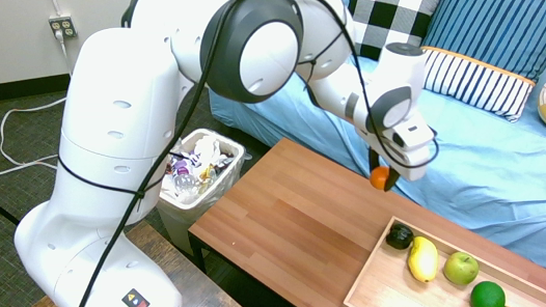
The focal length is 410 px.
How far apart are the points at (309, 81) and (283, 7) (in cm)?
35.7
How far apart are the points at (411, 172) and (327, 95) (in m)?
0.240
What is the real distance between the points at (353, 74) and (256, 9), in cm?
42.8
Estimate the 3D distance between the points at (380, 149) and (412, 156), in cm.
10.1
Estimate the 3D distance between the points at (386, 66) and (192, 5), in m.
0.448
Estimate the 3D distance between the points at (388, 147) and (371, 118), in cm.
17.6
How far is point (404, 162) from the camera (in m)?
0.835
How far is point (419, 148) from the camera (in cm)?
81.3
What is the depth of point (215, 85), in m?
0.412
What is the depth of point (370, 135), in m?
0.927
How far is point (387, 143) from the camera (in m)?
0.875
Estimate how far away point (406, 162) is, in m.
0.820
